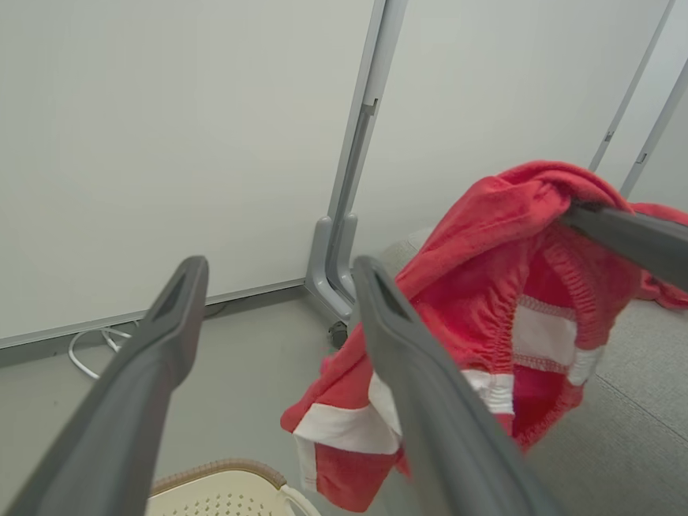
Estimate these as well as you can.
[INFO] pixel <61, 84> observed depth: 18 inches
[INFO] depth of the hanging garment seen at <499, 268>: 7 inches
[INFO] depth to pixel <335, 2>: 25 inches
